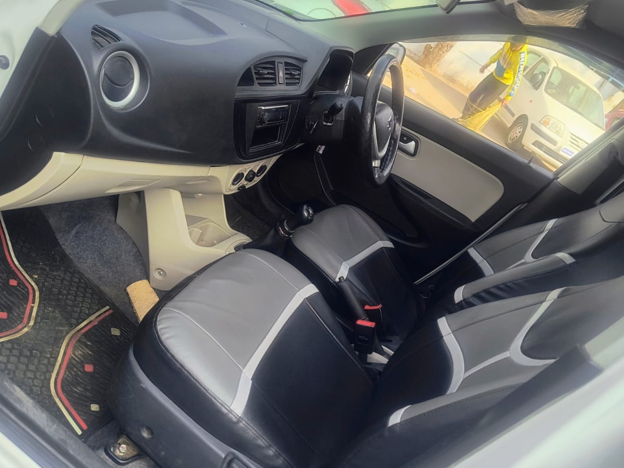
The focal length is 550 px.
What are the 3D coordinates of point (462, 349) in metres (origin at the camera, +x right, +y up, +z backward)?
(0.31, -0.24, -1.13)

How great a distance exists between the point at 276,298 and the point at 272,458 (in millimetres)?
368

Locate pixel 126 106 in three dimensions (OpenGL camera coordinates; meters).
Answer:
(-0.40, 0.28, -1.21)

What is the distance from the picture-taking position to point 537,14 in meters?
1.33

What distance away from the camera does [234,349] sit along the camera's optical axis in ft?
3.80

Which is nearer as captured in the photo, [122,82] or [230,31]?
[122,82]

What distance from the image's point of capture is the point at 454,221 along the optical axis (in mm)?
2023

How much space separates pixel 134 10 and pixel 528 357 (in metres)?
1.13

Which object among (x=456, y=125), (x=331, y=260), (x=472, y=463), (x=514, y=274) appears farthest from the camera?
(x=456, y=125)

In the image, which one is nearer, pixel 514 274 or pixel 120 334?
pixel 514 274

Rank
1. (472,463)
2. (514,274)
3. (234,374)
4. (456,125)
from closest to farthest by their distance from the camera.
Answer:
(472,463) → (234,374) → (514,274) → (456,125)

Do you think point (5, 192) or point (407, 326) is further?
point (407, 326)

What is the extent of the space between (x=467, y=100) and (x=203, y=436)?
147 cm

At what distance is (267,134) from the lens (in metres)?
1.62

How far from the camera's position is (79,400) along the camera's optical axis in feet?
4.37

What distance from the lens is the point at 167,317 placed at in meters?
1.16

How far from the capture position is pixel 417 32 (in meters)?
1.76

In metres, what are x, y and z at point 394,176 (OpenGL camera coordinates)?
(0.32, 0.22, -2.07)

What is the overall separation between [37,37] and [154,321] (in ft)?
1.89

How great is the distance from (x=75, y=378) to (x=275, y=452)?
604 mm

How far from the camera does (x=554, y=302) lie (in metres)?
1.06

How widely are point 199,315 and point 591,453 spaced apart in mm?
823

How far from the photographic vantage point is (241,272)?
4.38 feet
